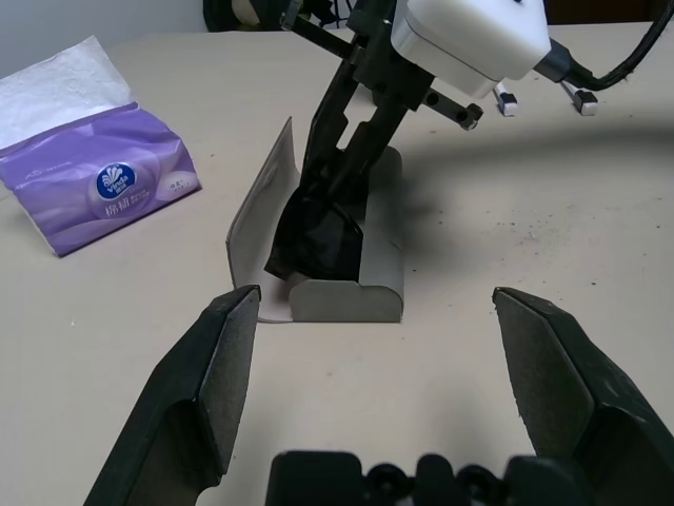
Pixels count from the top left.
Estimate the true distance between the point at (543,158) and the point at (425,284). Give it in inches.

Just about 6.7 in.

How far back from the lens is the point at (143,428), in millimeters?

I'd estimate 70 mm.

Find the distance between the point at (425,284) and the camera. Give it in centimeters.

Looks like 22.7 cm.

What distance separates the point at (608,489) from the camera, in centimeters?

About 7.1 cm from the camera.

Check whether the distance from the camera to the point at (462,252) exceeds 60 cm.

no

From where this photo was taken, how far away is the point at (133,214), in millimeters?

Somewhere near 320 mm.

